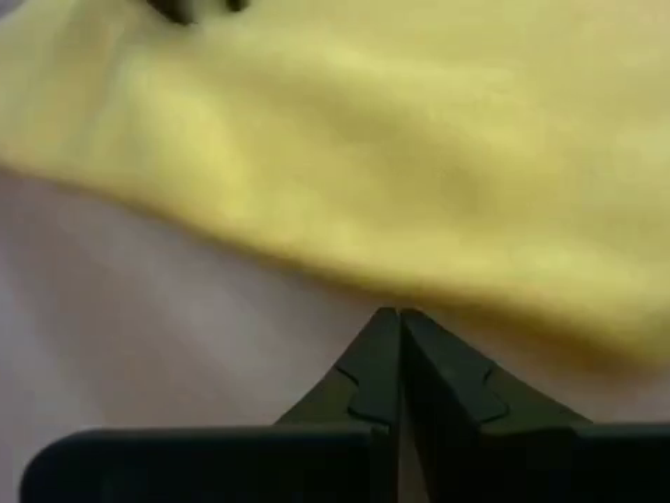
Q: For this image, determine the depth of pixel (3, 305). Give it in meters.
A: Roughly 0.132 m from the viewpoint.
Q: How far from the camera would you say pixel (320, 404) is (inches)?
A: About 2.4 in from the camera.
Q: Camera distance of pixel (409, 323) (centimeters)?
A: Estimated at 9.3 cm.
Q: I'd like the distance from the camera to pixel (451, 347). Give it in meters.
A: The camera is 0.081 m from pixel (451, 347).
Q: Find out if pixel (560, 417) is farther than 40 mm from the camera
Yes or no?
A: Yes.
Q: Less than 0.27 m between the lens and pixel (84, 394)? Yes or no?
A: Yes.
